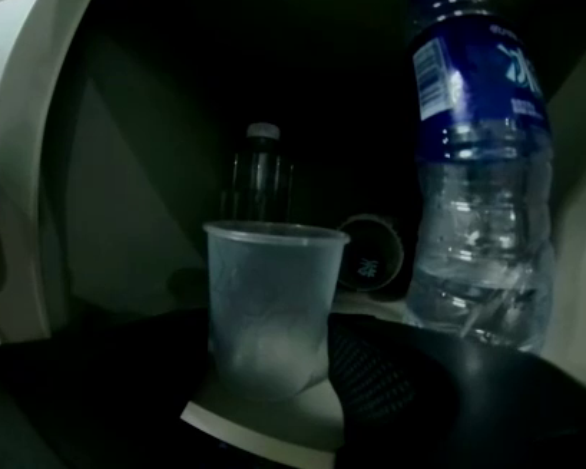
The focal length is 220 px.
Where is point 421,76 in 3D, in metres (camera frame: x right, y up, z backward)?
(0.057, 0.064, -0.071)

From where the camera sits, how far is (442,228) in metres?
0.083

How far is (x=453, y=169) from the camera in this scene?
74 millimetres

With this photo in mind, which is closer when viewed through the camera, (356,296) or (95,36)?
(95,36)

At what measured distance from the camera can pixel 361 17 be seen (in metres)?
0.110

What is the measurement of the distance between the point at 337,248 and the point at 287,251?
0.074ft

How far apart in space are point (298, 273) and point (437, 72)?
9.3cm

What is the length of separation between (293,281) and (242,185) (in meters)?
0.180

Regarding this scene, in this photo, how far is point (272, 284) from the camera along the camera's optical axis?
0.238 feet

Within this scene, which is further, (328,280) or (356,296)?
(356,296)

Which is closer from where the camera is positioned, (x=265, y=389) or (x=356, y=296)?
(x=265, y=389)

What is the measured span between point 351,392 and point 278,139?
0.237m

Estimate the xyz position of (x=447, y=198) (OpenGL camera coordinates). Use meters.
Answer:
(0.063, 0.013, -0.079)

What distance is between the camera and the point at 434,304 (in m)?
0.083

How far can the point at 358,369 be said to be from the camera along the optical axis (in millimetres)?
72

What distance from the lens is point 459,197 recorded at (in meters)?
0.075

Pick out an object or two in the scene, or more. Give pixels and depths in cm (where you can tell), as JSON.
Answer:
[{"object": "cup", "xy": [270, 300], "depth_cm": 7.4}, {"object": "locker", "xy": [22, 145]}, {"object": "smaller bottle", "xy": [260, 167], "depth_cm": 22.7}, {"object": "water bottle", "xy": [477, 175]}]

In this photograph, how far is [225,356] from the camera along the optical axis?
8.3cm
